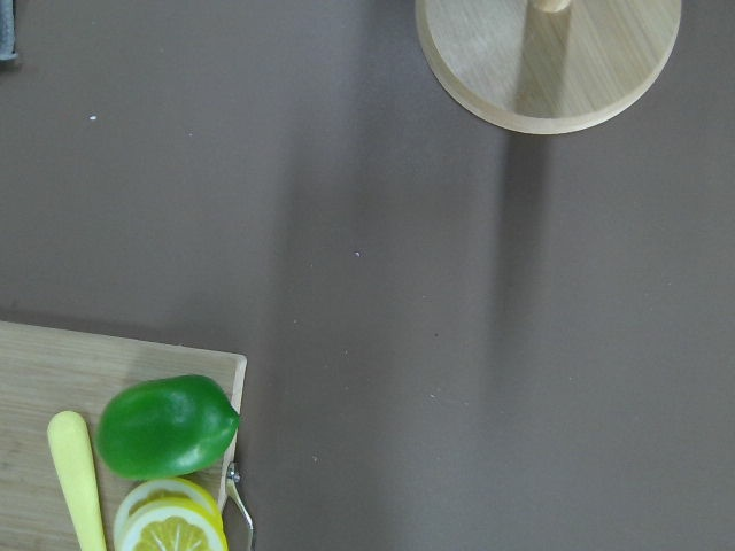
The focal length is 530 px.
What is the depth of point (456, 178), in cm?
31.1
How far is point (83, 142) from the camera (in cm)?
32.4
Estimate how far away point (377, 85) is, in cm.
31.7
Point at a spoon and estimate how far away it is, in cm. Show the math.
Position in the image: (70, 444)
Opposite edges: (60, 485), (95, 478)
Apparent size = √((95 - 60)² + (485 - 478)²) = 36 px
True size ≈ 1.9 cm
Depth = focal length · true size / apparent size = 530 · 1.9 / 36 = 28.0 cm
